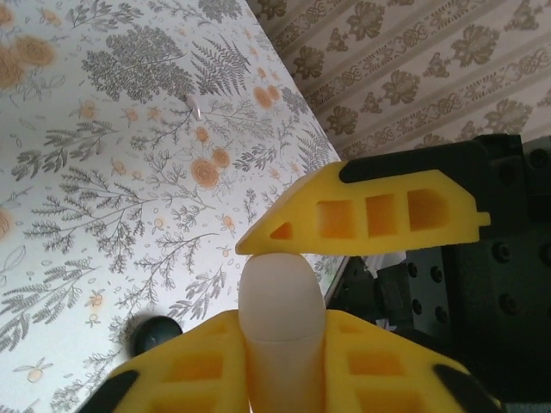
Which is closest to the camera between the spot at pixel <346, 251> and the spot at pixel <127, 163>? Use a full sentence.
For the spot at pixel <346, 251> versus the spot at pixel <127, 163>, closer to the camera is the spot at pixel <346, 251>.
Compute the depth difference, the spot at pixel <479, 36> minus the spot at pixel <126, 159>. I need it in m. Use a full sentence.
The depth gap between the spot at pixel <126, 159> and the farther spot at pixel <479, 36> is 0.212 m.
How far back from the lens is the spot at pixel <362, 217>? I need it in m. Use a full sentence.
The spot at pixel <362, 217> has a depth from the camera of 0.086 m.
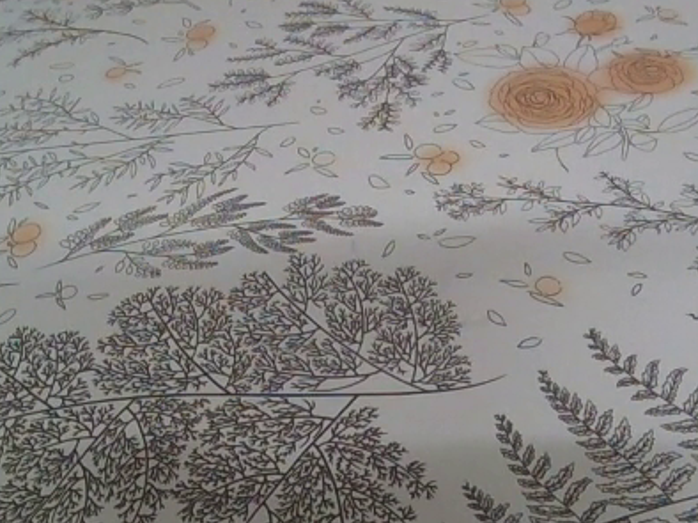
Which is closest to the camera between the spot at pixel <477, 231> and the spot at pixel <126, 91>? Use a full sentence.
For the spot at pixel <477, 231> versus the spot at pixel <126, 91>, closer to the camera is the spot at pixel <477, 231>.
Compute the depth difference, the spot at pixel <348, 52> minus the spot at pixel <310, 296>. I need it in m. Use a full sentence.
The depth gap between the spot at pixel <310, 296> and the farther spot at pixel <348, 52> is 0.091 m.
How far back from the lens is the spot at pixel <528, 281>? I need it in m. Use a full sentence.
The spot at pixel <528, 281> has a depth from the camera of 0.204 m.
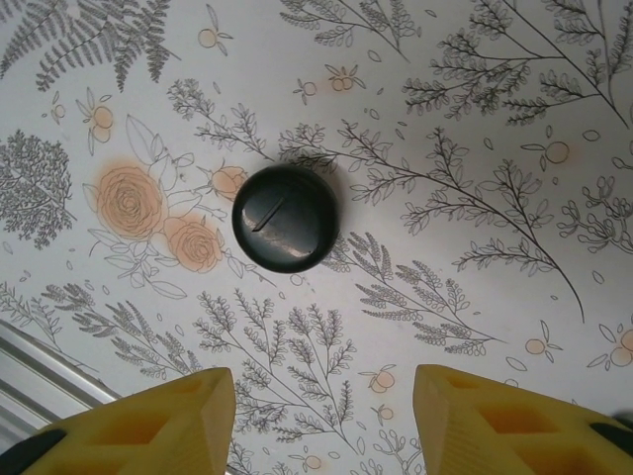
Which is closest to the camera between the spot at pixel <77, 443> and the spot at pixel <14, 138>? Use a full sentence.
For the spot at pixel <77, 443> versus the spot at pixel <14, 138>, closer to the camera is the spot at pixel <77, 443>.
Compute the depth difference, the spot at pixel <443, 304> minus the spot at pixel <445, 39>. I need it in m. Use a full sentence.
The depth gap between the spot at pixel <445, 39> and the farther spot at pixel <443, 304> is 0.027 m.
How far back from the lens is the spot at pixel <118, 99>? I need it in m. Use a full sentence.
The spot at pixel <118, 99> has a depth from the camera of 0.188 m.
